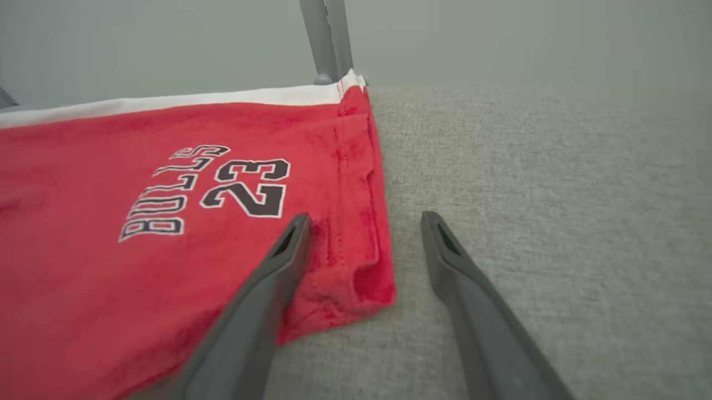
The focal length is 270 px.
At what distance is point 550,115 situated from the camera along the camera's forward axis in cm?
14.6

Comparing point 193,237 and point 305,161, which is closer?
point 193,237

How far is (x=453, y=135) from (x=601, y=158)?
0.211 feet

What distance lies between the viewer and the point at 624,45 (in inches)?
14.11

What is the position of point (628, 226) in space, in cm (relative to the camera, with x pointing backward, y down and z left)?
(-9.6, 1.0, -9.7)

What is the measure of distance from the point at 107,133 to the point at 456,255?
0.200 m

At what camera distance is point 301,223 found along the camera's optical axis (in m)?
0.100

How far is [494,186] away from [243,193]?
0.105m

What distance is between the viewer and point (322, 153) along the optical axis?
0.134 m

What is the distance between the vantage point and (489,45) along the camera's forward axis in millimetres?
402

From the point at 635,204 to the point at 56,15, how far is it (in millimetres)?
939

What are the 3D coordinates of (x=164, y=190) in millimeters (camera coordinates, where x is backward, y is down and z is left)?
(-116, -4, 82)

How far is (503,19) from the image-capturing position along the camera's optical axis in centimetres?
37.3

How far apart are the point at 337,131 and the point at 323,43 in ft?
1.330

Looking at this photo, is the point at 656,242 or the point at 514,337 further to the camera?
the point at 656,242

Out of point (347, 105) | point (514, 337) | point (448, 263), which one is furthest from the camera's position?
point (347, 105)

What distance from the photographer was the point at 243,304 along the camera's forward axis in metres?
0.070

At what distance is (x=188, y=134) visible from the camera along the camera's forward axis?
5.83 inches

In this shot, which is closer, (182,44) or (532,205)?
(532,205)

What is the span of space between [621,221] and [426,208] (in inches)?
2.72

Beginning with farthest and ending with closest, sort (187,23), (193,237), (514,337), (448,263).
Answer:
(187,23), (193,237), (448,263), (514,337)

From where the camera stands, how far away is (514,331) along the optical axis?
62mm

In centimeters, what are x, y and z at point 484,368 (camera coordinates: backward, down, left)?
(-5.9, 3.7, -2.8)
